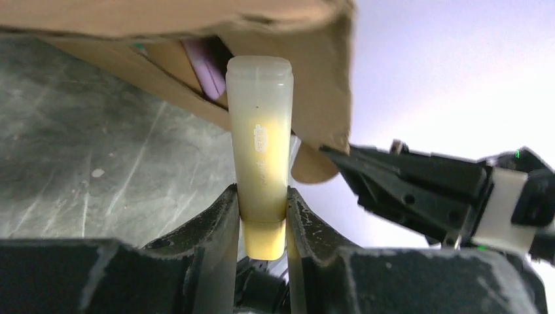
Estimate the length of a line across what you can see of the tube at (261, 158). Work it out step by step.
Actual size ≈ 2.2 cm
Endpoints: (234, 158), (288, 158)
Apparent size = 288 - 234 = 54 px
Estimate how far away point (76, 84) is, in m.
0.165
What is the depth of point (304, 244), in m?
0.076
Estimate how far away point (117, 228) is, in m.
0.210
